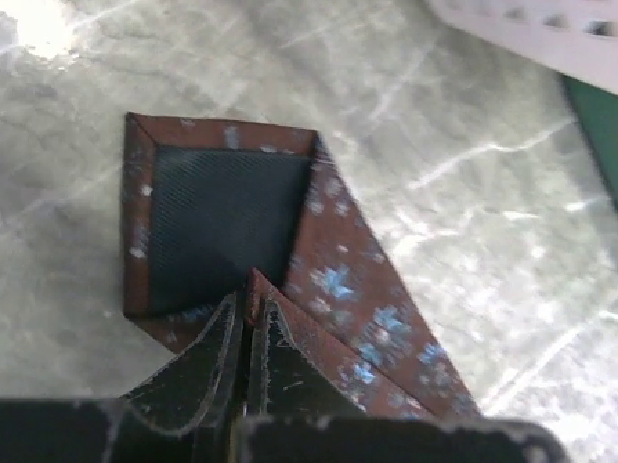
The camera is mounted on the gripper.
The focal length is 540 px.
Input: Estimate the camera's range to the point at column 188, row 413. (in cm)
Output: 7.2
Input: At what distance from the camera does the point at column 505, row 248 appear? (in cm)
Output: 24.7
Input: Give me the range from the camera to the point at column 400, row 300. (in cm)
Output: 21.6
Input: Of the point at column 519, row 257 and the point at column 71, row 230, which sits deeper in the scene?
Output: point at column 519, row 257
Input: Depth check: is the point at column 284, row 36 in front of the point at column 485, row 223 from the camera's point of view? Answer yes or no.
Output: Yes
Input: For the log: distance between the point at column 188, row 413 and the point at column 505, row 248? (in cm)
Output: 20.5
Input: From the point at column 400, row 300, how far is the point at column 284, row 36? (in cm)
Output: 11.0
